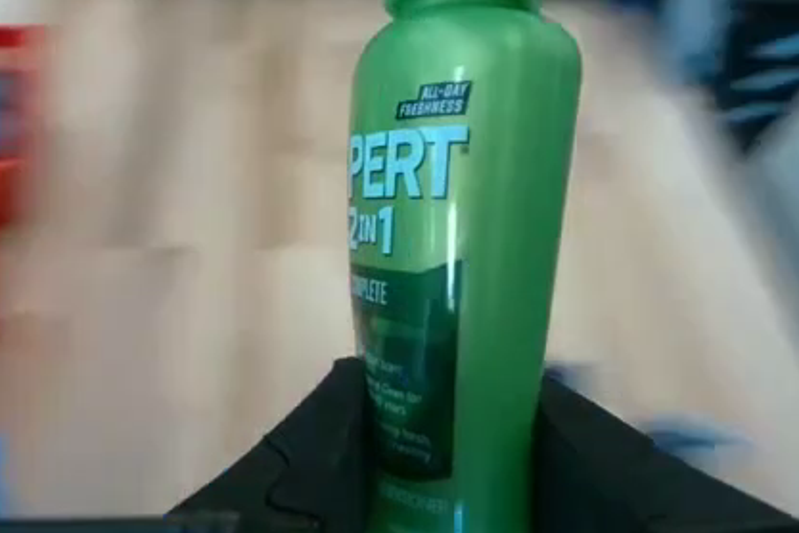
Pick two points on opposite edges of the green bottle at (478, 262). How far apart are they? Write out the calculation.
Physical size ≈ 2.9 cm
Opposite edges: (351, 250), (553, 270)
Apparent size = √((553 - 351)² + (270 - 250)²) = 203 px
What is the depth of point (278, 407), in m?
0.301
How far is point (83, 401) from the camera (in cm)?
29.4
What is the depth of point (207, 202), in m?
0.362
